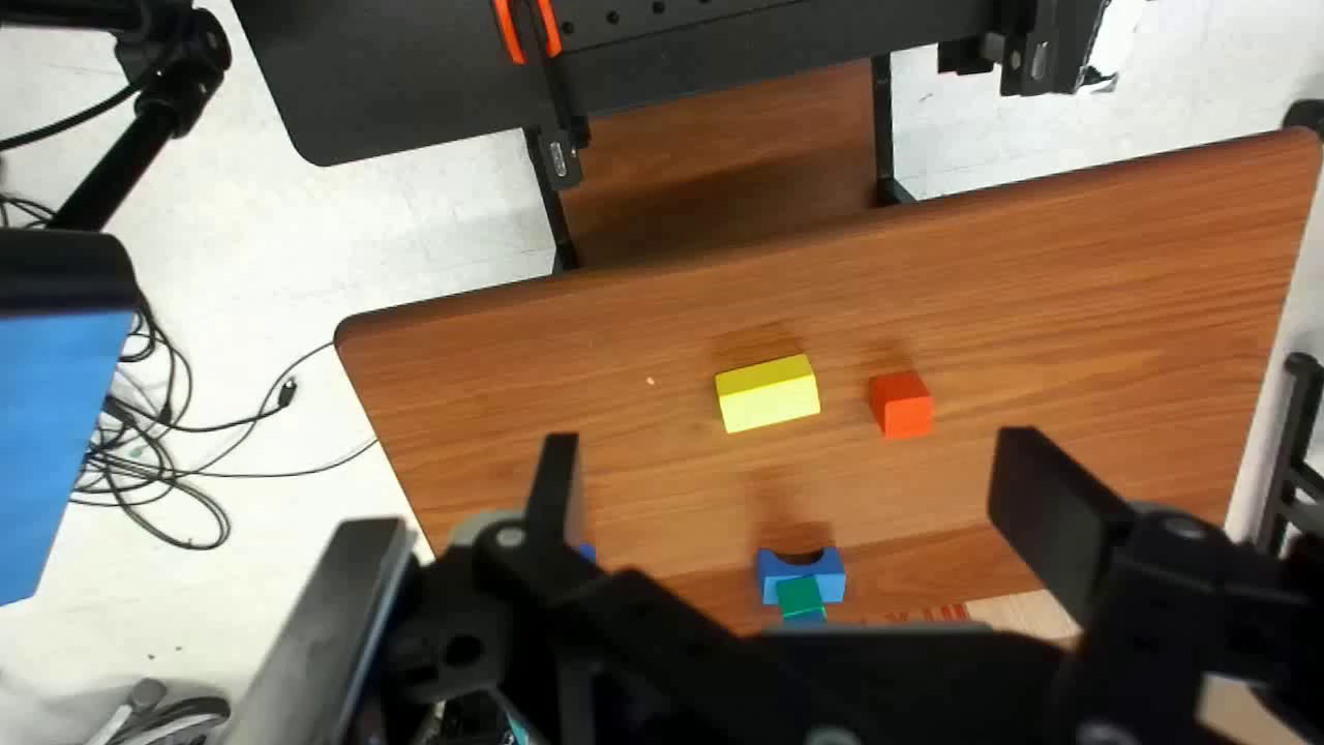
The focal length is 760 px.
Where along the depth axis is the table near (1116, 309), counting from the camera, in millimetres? 483 mm
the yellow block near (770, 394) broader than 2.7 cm yes
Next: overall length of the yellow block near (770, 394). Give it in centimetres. 6 cm
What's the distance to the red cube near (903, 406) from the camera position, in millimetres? 480 mm
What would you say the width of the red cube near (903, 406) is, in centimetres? 4 cm
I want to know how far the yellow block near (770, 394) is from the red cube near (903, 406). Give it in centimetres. 9 cm
